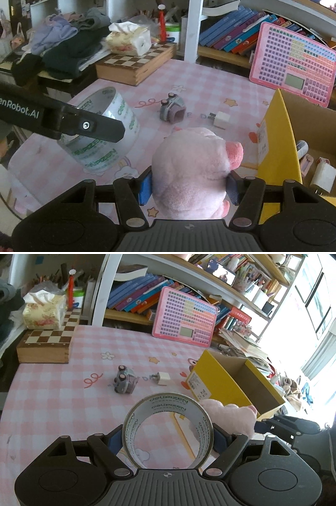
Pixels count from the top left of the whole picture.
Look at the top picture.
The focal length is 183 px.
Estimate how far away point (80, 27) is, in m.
0.51
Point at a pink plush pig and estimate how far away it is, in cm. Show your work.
Pixel: (192, 171)
Edges: (151, 172), (228, 174)
Apparent span = sqrt((228 - 151)^2 + (174 - 172)^2) = 77 px
Real span ≈ 5.1 cm
Distance from the camera = focal length * real span / apparent span = 183 * 5.1 / 77 = 12.1 cm
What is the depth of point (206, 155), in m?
0.11
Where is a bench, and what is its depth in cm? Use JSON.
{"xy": [206, 74], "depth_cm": 56.4}
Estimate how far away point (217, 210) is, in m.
0.12
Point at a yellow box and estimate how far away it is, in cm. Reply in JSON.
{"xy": [279, 139], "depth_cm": 24.2}
